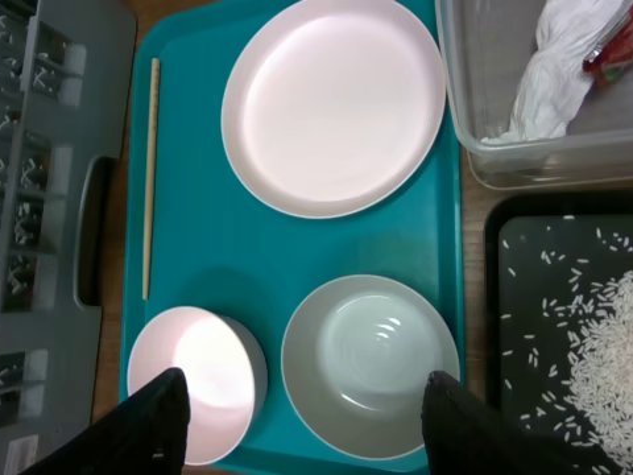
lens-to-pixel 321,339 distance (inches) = 13.0
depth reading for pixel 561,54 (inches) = 10.7
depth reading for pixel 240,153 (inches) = 14.5
